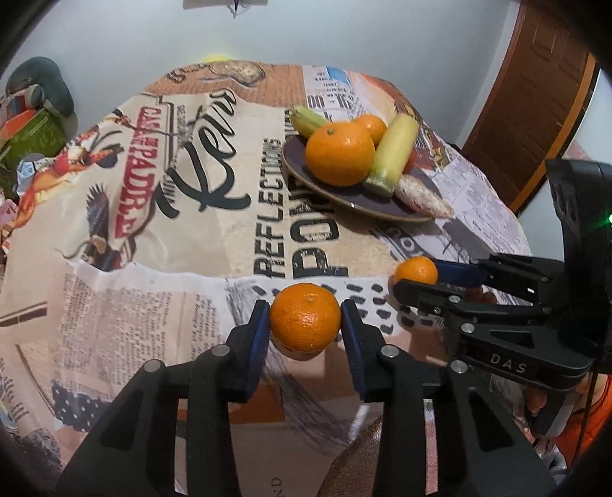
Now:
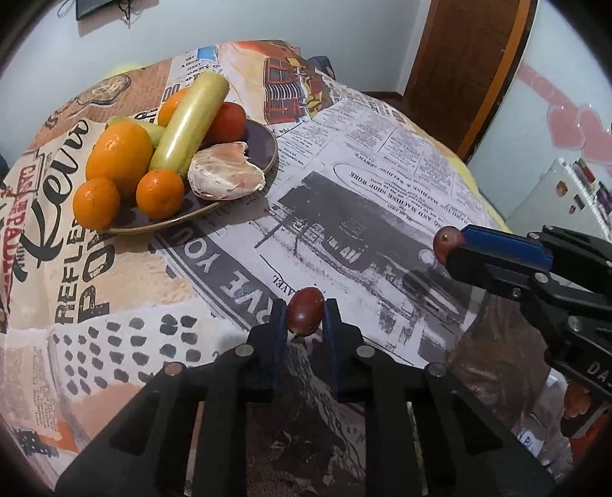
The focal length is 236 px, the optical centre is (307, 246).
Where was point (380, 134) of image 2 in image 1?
[482, 196]
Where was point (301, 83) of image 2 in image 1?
[423, 135]
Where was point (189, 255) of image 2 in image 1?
[405, 247]
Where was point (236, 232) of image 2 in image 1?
[429, 240]
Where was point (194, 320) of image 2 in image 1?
hidden
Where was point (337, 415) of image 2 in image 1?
hidden
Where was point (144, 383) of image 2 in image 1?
[387, 333]
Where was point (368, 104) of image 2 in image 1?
[470, 168]
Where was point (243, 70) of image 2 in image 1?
[380, 107]
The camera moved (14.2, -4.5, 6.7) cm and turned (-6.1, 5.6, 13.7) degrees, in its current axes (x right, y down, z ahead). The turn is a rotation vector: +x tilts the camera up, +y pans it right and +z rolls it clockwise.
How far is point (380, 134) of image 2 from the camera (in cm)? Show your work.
In image 1: (482, 196)
Lens distortion: too large to triangulate
Depth by eye ~ 25.0 cm
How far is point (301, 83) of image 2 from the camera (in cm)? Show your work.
In image 1: (423, 135)
Lens distortion: too large to triangulate
Depth by eye ~ 31.6 cm
